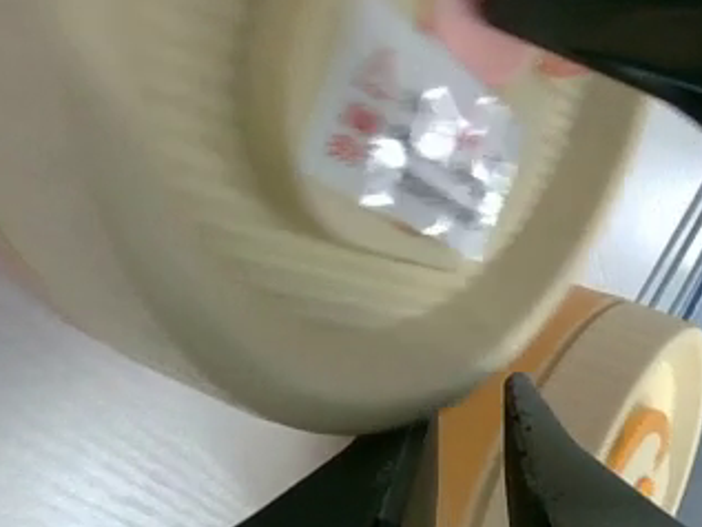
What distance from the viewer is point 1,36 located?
0.070 m

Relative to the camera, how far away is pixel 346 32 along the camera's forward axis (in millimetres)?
89

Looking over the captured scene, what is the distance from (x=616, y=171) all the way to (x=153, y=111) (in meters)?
0.089

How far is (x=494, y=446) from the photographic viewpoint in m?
0.210

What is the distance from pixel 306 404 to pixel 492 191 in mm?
40

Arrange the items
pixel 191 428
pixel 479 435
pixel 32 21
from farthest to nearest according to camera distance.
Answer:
1. pixel 479 435
2. pixel 191 428
3. pixel 32 21

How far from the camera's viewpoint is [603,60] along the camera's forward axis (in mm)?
104

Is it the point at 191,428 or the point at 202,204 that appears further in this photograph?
the point at 191,428

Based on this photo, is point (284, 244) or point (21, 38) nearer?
point (21, 38)

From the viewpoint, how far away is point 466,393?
12.2 cm

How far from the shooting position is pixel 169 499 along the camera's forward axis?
18.6cm

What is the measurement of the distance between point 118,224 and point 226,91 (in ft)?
0.059

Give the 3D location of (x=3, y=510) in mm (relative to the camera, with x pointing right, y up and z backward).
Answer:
(-59, -43, -155)

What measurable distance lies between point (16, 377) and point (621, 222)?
251 millimetres

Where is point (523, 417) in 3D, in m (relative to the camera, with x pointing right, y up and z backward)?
(0.024, -0.021, -0.117)

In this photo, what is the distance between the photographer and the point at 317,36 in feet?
0.285

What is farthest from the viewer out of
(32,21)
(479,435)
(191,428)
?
(479,435)

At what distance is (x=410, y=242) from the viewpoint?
108mm

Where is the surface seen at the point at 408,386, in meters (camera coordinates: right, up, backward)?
(0.008, -0.016, -0.112)

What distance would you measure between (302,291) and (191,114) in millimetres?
26

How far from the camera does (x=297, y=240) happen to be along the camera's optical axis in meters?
0.097

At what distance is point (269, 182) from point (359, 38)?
0.018 metres

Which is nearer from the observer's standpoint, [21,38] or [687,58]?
[21,38]
